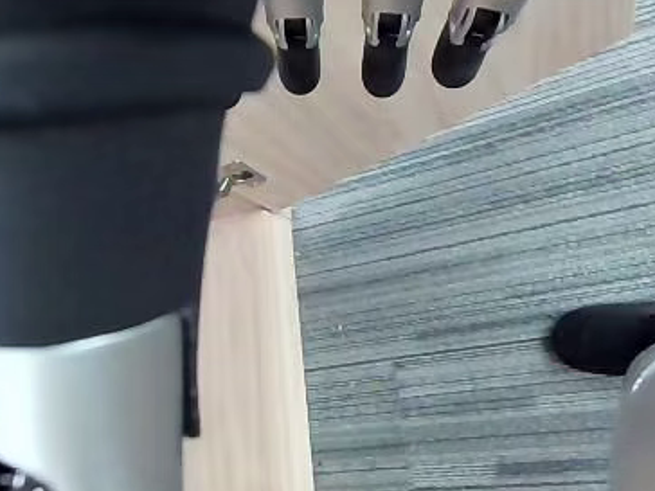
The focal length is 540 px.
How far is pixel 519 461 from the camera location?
56.4 cm

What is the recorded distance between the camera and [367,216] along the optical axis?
2.237ft

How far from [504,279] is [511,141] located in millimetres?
161

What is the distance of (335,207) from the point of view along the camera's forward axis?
0.702 metres

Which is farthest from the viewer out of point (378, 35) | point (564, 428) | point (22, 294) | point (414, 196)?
point (414, 196)

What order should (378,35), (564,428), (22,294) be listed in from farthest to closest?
(564,428) → (378,35) → (22,294)

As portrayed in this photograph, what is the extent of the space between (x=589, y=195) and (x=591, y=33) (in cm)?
16.5

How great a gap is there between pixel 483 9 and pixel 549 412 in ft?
1.722

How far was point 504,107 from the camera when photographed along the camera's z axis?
638 mm

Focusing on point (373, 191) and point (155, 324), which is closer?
point (155, 324)

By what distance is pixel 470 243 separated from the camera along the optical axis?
624 mm

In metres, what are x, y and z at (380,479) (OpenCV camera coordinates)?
(0.058, 0.258, 0.615)

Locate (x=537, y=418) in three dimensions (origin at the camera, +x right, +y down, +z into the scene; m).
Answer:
(0.211, 0.174, 0.565)

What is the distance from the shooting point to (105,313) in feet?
0.212

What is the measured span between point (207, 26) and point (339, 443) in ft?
2.077

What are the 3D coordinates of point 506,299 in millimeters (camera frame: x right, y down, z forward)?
(193, 58, 598)

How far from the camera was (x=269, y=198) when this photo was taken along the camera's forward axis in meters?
0.678

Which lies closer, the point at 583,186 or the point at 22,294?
the point at 22,294

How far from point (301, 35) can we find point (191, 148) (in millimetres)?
120

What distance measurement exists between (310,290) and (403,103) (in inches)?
10.43

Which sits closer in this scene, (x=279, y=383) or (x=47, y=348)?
(x=47, y=348)

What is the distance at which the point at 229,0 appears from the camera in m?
0.063

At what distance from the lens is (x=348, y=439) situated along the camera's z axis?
2.094 feet
